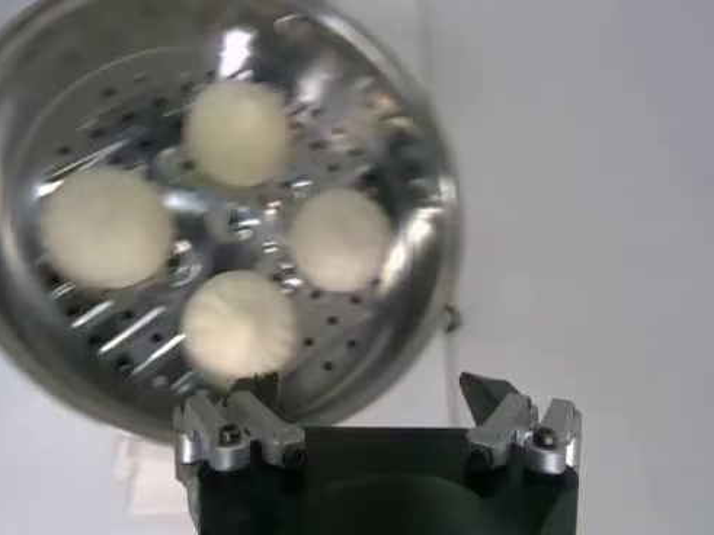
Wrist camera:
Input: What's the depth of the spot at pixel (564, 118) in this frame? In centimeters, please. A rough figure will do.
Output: around 46 cm
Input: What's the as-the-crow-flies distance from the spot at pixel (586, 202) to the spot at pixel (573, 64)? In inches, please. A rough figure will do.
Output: around 6 in
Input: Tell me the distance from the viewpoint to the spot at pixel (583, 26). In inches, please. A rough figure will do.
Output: around 19 in
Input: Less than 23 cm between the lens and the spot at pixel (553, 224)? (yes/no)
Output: no
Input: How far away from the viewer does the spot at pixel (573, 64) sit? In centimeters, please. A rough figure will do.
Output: around 48 cm
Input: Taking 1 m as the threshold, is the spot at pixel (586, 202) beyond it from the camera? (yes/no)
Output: no
